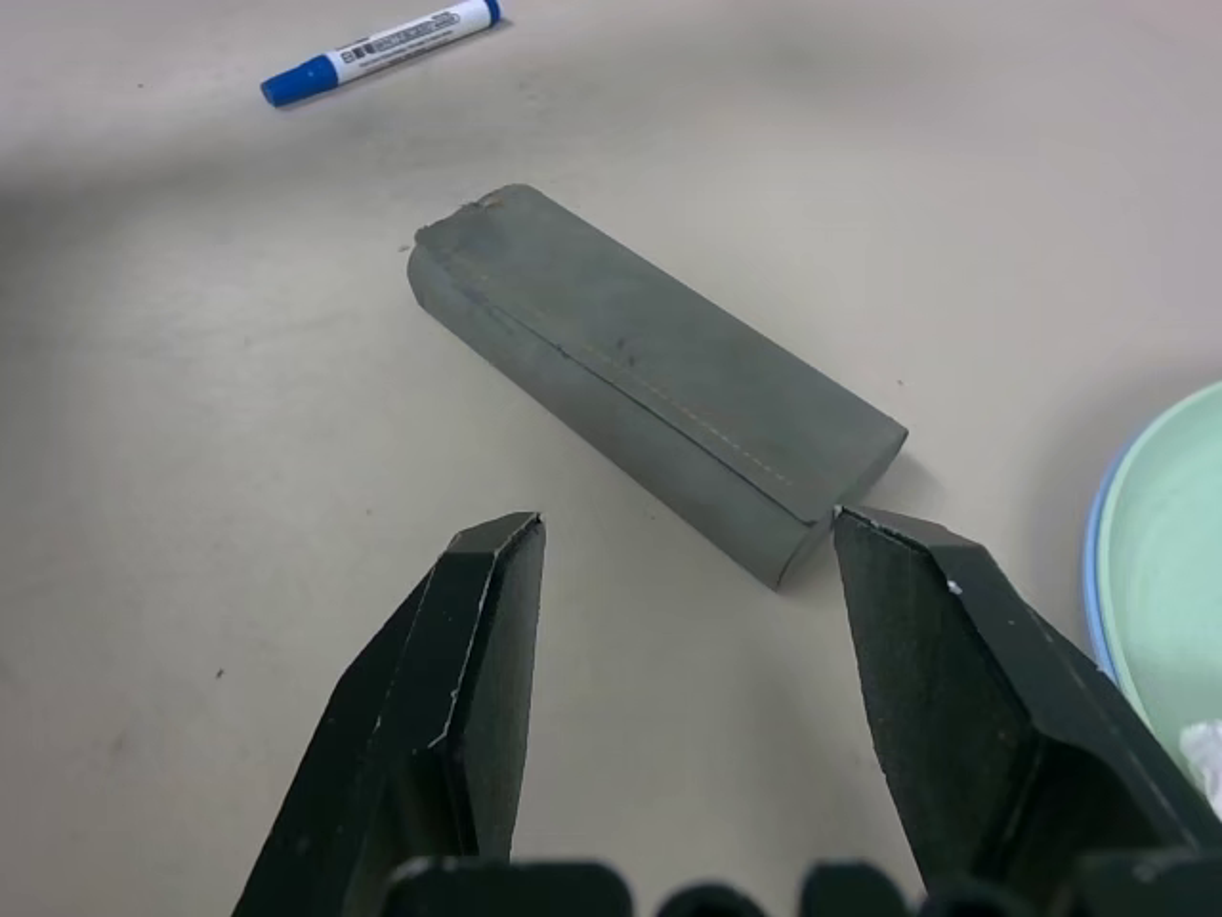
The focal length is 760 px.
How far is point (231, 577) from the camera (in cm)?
17.8
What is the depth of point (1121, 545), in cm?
17.4
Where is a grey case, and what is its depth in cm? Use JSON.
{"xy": [652, 373], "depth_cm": 18.5}
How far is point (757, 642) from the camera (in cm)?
17.3
